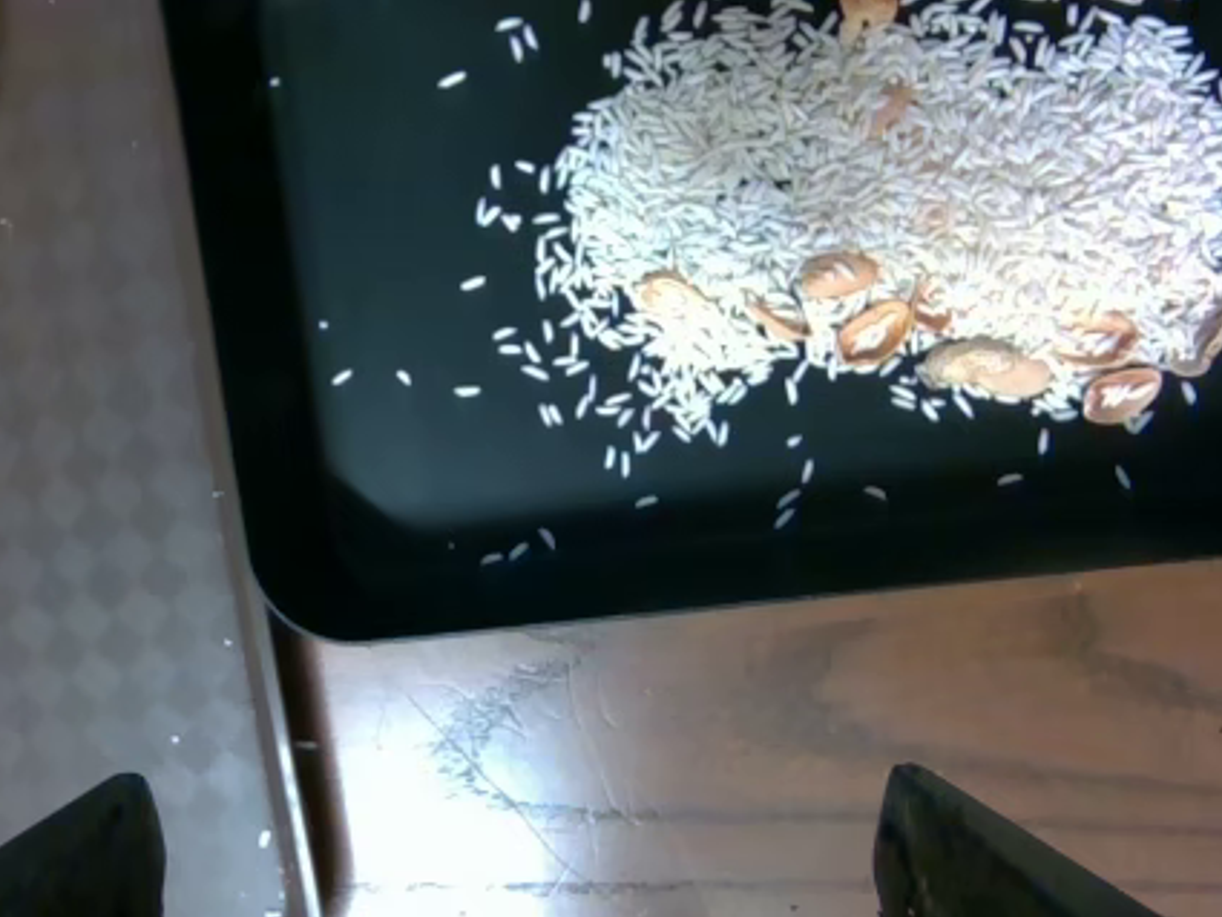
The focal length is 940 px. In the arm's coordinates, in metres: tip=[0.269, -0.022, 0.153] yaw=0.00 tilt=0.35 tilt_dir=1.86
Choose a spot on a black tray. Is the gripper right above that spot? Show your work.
Black tray: pixel (403, 481)
Spot straight below the gripper: (561, 598)
Error right in the image ≈ -0.045 m
Error up in the image ≈ 0.028 m
Image right, in the arm's axes = (cos(yaw), sin(yaw)) = (cos(0.00), sin(0.00)) = (1.000, 0.000)
Image up, in the arm's axes = (-sin(yaw), cos(yaw)) = (0.000, 1.000)
Move = error right × image right + error up × image up = -0.045 × (1.000, 0.000) + 0.028 × (0.000, 1.000) = (-0.045, 0.028) m
Target = tip + move = (0.269, -0.022) + (-0.045, 0.028) = (0.224, 0.006) m
Length of the move = √((-0.045)² + 0.028²) = 0.053 m
Lined up (within 0.02 m)? 0.053 ≥ 0.02, so no
